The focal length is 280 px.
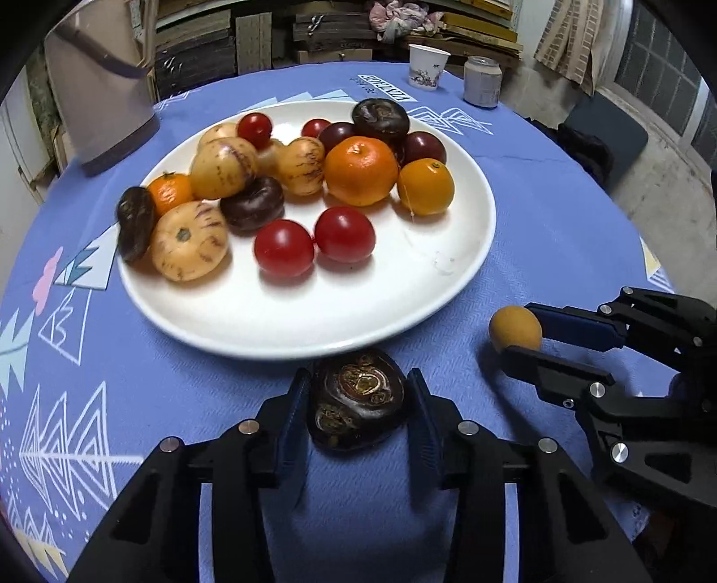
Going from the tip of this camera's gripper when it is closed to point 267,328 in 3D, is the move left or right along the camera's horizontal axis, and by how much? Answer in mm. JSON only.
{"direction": "left", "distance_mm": 44}

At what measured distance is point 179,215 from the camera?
4.71 inches

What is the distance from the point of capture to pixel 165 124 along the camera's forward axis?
0.953ft

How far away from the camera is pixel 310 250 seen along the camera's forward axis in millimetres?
135

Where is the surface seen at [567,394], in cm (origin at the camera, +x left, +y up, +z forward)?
(-8.1, -3.4, 8.0)

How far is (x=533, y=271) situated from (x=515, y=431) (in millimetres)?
114

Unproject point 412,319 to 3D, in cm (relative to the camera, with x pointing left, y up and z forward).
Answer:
(-2.1, -0.6, 10.7)

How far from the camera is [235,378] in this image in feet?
0.408

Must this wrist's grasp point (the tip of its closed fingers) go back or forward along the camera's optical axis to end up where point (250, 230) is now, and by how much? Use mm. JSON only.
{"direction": "forward", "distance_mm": 29}

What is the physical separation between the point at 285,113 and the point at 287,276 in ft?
0.645

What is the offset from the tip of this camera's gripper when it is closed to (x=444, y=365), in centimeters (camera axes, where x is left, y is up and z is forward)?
(-4.4, 0.4, 0.4)

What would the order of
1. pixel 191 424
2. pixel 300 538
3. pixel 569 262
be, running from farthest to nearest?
pixel 569 262
pixel 191 424
pixel 300 538

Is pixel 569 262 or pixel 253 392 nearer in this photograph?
pixel 253 392

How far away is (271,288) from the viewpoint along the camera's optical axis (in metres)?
0.143

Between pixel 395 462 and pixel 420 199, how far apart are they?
5.68 inches

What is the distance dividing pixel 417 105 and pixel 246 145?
0.303 meters

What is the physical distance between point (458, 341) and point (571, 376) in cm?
6.6

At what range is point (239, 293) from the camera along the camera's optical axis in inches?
5.51

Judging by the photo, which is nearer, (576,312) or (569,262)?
(576,312)

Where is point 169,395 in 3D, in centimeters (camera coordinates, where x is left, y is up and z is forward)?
(10.1, -4.8, 11.5)

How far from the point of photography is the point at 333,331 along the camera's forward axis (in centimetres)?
12.2

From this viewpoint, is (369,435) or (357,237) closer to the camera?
(369,435)

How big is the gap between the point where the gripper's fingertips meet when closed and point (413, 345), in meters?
0.032

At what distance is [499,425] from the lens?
0.119 m

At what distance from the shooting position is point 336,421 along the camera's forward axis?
0.098 metres

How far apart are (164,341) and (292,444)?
0.106m

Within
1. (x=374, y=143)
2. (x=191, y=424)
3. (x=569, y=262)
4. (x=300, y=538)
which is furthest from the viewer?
(x=569, y=262)
